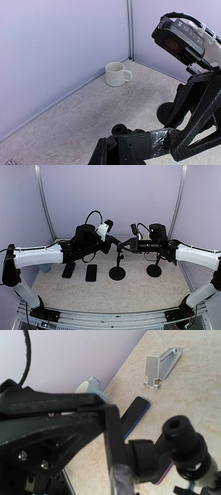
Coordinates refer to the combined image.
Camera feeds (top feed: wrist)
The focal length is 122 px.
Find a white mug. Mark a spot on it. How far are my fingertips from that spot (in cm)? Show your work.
Where the fingertips would meet: pixel (112, 142), depth ≈ 9.4 cm
White mug: pixel (115, 74), depth ≈ 54.4 cm
Forward = object depth - fingertip depth = 54.4 - 9.4 = 45.0 cm
Right of the fingertips ≈ 2.1 cm
Down from the fingertips ≈ -9.0 cm
Total distance = √(forward² + right² + down²) = √(45.0² + 2.1² + (-9.0)²) = 45.9 cm
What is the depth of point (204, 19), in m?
0.378
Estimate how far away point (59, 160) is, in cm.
32.6
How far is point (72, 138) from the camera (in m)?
0.390
